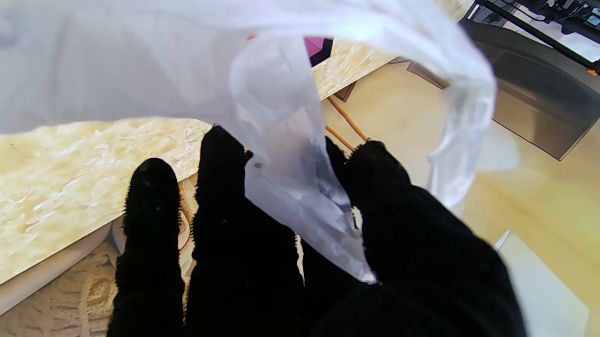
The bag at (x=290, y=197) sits 0.099 m from the camera.
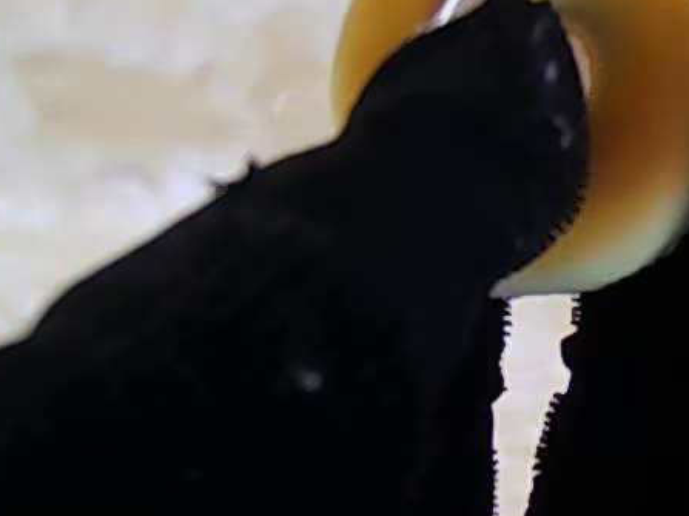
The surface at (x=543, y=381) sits 0.245 m from the camera.
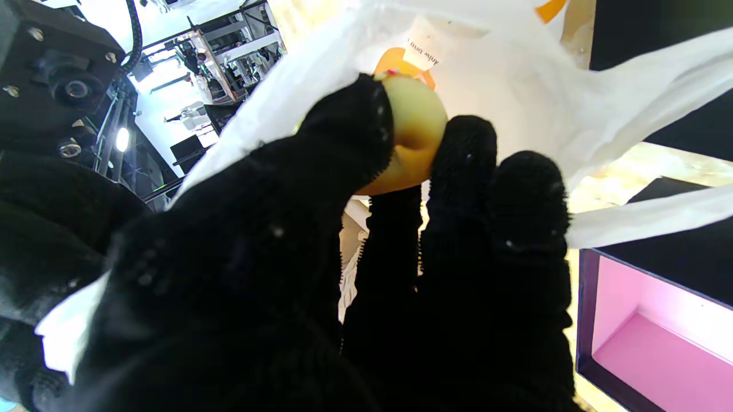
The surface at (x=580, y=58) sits 0.190 m from the camera.
